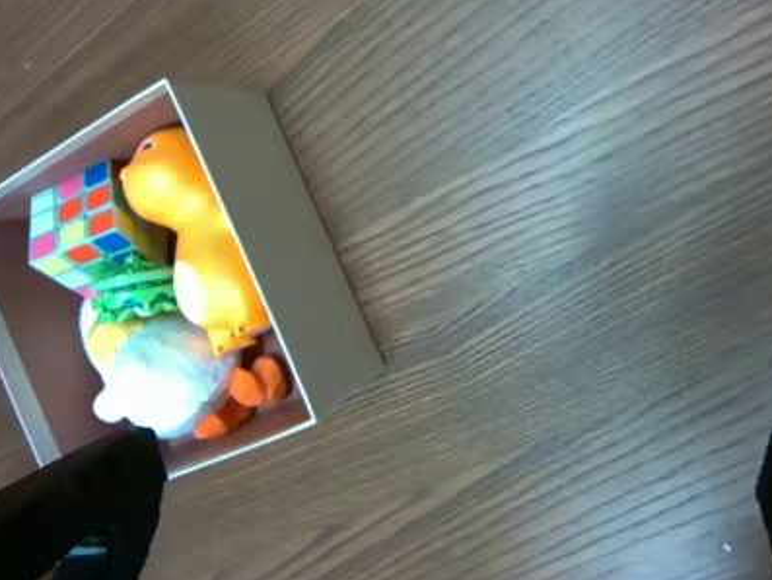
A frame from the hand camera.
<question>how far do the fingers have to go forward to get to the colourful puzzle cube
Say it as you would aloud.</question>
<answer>Twenty-six centimetres.</answer>
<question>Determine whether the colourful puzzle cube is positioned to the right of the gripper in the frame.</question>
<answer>Nope.</answer>
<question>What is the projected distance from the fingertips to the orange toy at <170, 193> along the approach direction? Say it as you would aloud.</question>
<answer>Twenty-six centimetres.</answer>
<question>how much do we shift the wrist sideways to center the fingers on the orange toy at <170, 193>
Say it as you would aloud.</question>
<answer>Left: sixteen centimetres.</answer>
